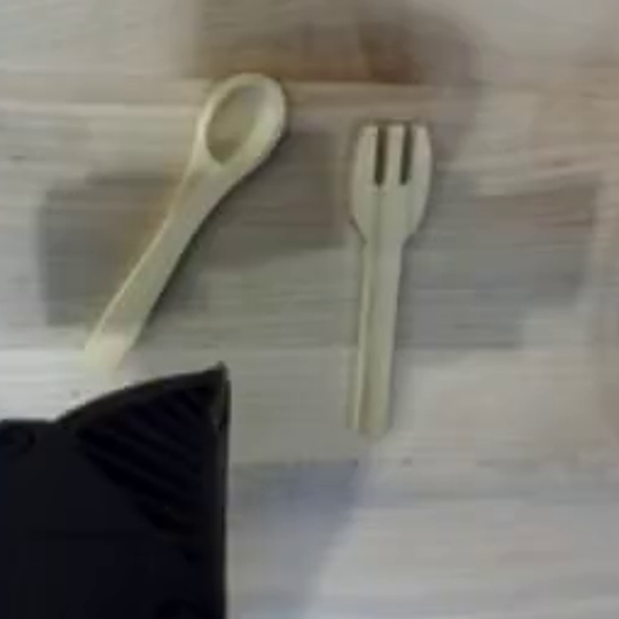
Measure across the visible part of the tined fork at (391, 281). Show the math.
Actual span ≈ 10.4 cm
Opposite edges: (391, 120), (391, 408)
Apparent span = 408 − 120 = 288 px
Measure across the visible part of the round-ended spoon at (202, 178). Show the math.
Actual span ≈ 10.7 cm
Opposite edges: (85, 345), (273, 78)
Apparent span = √((273 − 85)² + (345 − 78)²) = 327 px
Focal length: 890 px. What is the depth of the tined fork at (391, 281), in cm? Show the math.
Distance from the camera = focal length × actual span ÷ apparent span = 890 × 10.4 ÷ 288 = 32.1 cm
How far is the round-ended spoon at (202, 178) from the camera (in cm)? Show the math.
Distance from the camera = focal length × actual span ÷ apparent span = 890 × 10.7 ÷ 327 = 29.1 cm
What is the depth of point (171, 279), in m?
0.297
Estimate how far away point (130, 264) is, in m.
0.293
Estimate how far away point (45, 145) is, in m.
0.275
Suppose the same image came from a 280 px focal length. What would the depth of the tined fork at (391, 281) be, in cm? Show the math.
Distance from the camera = focal length × actual span ÷ apparent span = 280 × 10.4 ÷ 288 = 10.1 cm
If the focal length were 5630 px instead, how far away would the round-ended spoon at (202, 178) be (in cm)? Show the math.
Distance from the camera = focal length × actual span ÷ apparent span = 5630 × 10.7 ÷ 327 = 184.2 cm
